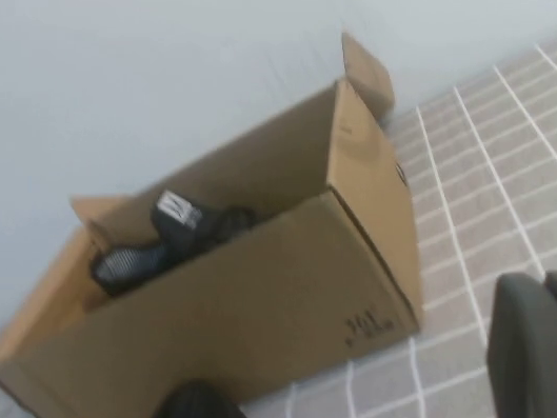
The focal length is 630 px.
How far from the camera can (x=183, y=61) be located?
0.760 meters

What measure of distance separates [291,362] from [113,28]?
1.557 feet

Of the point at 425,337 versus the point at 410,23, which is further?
the point at 410,23

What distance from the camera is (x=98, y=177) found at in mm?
855

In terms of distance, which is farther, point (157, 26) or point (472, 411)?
point (157, 26)

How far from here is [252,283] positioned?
424 millimetres

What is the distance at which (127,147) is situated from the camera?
0.829 metres

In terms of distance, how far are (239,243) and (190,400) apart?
13.1cm

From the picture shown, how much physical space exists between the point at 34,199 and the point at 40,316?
0.353 meters

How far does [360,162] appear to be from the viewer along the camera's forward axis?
0.471m

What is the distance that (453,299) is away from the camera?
445 mm

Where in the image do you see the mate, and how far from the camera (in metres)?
(165,240), 0.583 metres

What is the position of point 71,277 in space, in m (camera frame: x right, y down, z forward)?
(-0.199, 0.066, 0.618)

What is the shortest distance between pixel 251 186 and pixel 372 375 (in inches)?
9.87

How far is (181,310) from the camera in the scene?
44.2 cm

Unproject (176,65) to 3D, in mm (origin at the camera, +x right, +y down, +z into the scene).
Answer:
(-123, -173, 764)

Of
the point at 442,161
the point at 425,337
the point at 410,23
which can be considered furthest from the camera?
the point at 410,23

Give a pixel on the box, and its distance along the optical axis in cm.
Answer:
(281, 299), 42.9 cm

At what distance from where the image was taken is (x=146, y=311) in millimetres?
446
